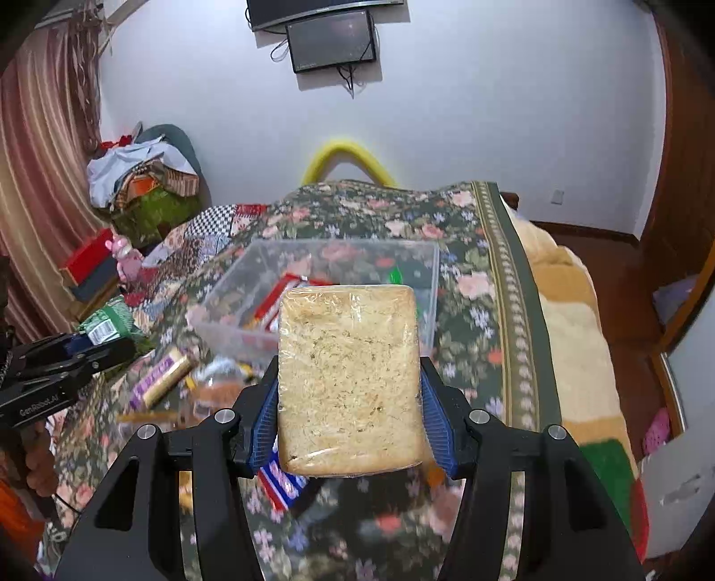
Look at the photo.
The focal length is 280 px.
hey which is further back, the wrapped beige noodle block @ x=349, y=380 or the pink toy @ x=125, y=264 the pink toy
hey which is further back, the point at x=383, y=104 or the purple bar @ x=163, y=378 the point at x=383, y=104
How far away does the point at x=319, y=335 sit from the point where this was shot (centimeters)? around 10 cm
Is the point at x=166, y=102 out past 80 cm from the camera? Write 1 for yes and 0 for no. 1
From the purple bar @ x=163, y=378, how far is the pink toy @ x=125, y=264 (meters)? around 0.83 m
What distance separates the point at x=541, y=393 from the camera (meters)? around 0.21 m
